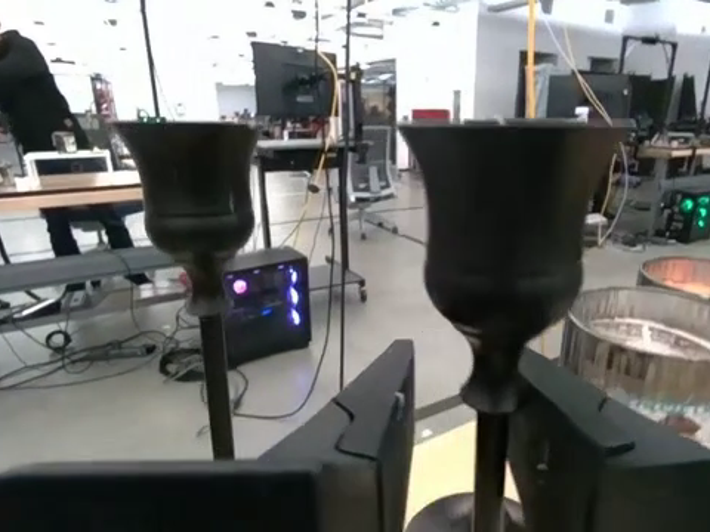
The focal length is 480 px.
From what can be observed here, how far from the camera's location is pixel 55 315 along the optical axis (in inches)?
96.57

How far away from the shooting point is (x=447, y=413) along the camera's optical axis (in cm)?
193.7

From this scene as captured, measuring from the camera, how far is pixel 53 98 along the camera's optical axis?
2.465 meters

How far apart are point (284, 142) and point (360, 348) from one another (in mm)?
1190

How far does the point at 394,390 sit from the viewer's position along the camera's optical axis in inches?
3.05

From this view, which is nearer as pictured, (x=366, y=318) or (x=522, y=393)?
(x=522, y=393)

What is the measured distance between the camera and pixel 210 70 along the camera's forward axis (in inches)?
185.79

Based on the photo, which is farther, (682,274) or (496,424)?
(682,274)

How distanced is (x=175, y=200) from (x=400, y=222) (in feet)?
16.396

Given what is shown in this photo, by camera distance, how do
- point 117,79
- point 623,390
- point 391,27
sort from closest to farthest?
point 623,390 → point 117,79 → point 391,27

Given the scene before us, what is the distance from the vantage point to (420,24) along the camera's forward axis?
5.984 metres

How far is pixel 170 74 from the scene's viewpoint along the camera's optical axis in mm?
4512

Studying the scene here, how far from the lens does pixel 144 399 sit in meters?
2.113

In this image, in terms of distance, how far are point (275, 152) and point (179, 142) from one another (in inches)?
103.84

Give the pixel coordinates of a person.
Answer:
[15,89]

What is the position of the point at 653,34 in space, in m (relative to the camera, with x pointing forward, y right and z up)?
(4.855, 3.216, 2.505)

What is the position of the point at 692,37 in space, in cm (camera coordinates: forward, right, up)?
(477.8, 362.4, 245.9)

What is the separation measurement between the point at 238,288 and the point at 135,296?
750 millimetres
